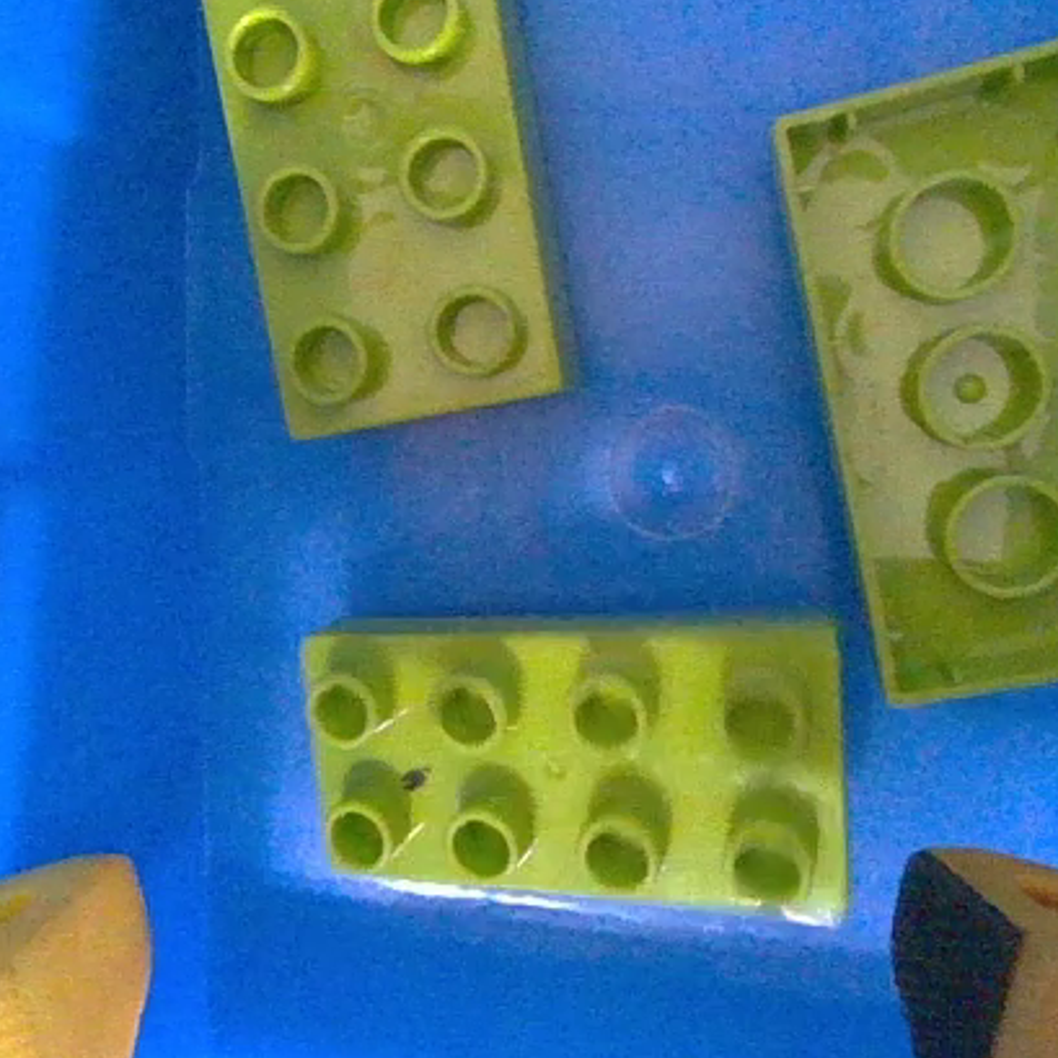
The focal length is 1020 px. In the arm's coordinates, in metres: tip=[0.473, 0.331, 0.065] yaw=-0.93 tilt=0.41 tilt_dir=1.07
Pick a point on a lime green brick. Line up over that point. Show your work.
Lime green brick: pixel (629, 761)
Spot straight below the gripper: (559, 809)
Gap right in the picture ≈ 0.008 m
Gap up in the picture ≈ 0.006 m
Picture right, in the arm's axes = (cos(yaw), sin(yaw)) = (cos(-0.93), sin(-0.93)) = (0.598, -0.802)
Picture up, in the arm's axes = (-sin(yaw), cos(yaw)) = (0.802, 0.598)
Move = gap right · picture right + gap up · picture up = 0.008 · (0.598, -0.802) + 0.006 · (0.802, 0.598) = (0.010, -0.003) m
Goal = tip + move = (0.473, 0.331) + (0.010, -0.003) = (0.483, 0.328) m
Length of the move = √(0.010² + (-0.003)²) = 0.010 m
Already lined up (within 0.02 m)? 0.010 < 0.02, so yes
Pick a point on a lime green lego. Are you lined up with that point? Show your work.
Lime green lego: pixel (958, 200)
Spot straight below the gripper: (559, 809)
Gap right in the picture ≈ 0.042 m
Gap up in the picture ≈ 0.066 m
Picture right, in the arm's axes = (cos(yaw), sin(yaw)) = (cos(-0.93), sin(-0.93)) = (0.598, -0.802)
Picture up, in the arm's axes = (-sin(yaw), cos(yaw)) = (0.802, 0.598)
Move = gap right · picture right + gap up · picture up = 0.042 · (0.598, -0.802) + 0.066 · (0.802, 0.598) = (0.078, 0.006) m
Goal = tip + move = (0.473, 0.331) + (0.078, 0.006) = (0.551, 0.337) m
Length of the move = √(0.078² + 0.006²) = 0.078 m
Lined up (within 0.02 m)? 0.078 ≥ 0.02, so no
